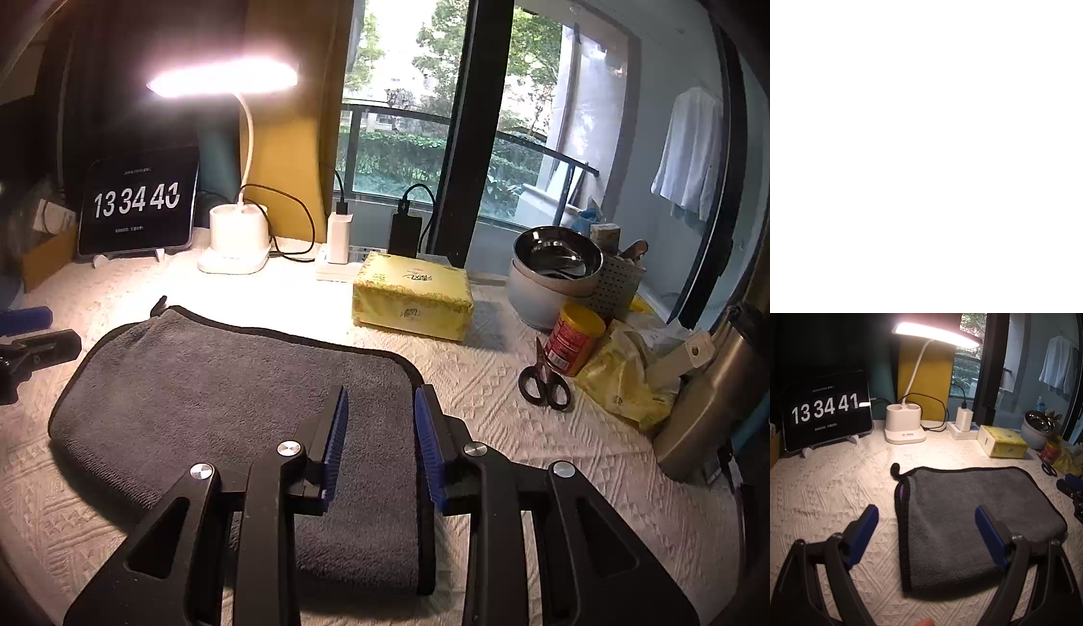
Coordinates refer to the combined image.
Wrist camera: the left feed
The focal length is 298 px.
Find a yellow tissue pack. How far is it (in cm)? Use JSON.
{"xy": [414, 299], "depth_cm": 28.3}
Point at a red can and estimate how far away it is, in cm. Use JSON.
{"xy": [575, 344], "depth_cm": 25.5}
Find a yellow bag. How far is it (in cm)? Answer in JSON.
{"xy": [620, 376], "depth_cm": 21.8}
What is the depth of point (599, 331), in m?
0.244
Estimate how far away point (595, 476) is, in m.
0.166
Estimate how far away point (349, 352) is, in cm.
25.9
